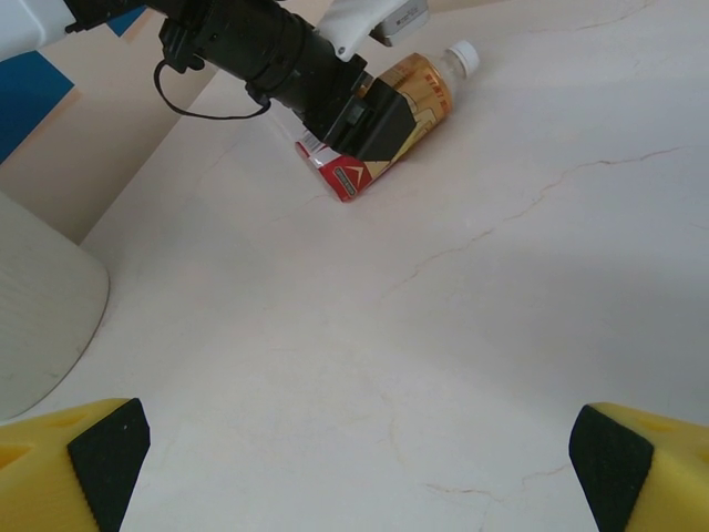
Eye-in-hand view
viewer distance to the spot at pixel (238,396)	355 mm.
z offset the spot at pixel (352,232) from the spot at pixel (326,430)	93 mm.
depth reading for the spot at pixel (491,459)	247 mm.
Euclidean distance the spot at pixel (491,459) to the spot at pixel (238,396)	203 mm.
sensor-to-spot at pixel (266,350) distance	368 mm.
the spot at pixel (352,232) distance from the spot at pixel (59,257)	349 mm.
